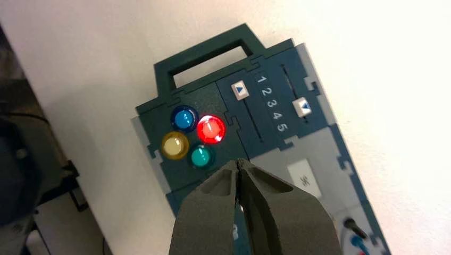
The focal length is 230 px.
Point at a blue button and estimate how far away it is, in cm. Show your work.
Location: (183, 119)
Edge pixels: (174, 119), (193, 119)
Size in pixels = 193 - 174 = 19 px
Real size ≈ 2.2 cm
Distance from the camera = focal length × real size / size in pixels = 230 × 2.2 / 19 = 26.6 cm
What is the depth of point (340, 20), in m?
0.34
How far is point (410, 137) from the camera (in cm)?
34.2
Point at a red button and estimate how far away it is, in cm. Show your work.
Location: (210, 125)
Edge pixels: (197, 129), (225, 129)
Size in pixels = 225 - 197 = 28 px
Real size ≈ 3.3 cm
Distance from the camera = focal length × real size / size in pixels = 230 × 3.3 / 28 = 27.1 cm
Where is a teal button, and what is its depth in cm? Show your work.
Location: (201, 153)
Edge pixels: (193, 164), (207, 149)
Size in pixels = √((207 - 193)² + (164 - 149)²) = 21 px
Real size ≈ 2.4 cm
Distance from the camera = focal length × real size / size in pixels = 230 × 2.4 / 21 = 26.3 cm
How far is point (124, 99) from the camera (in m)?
0.36
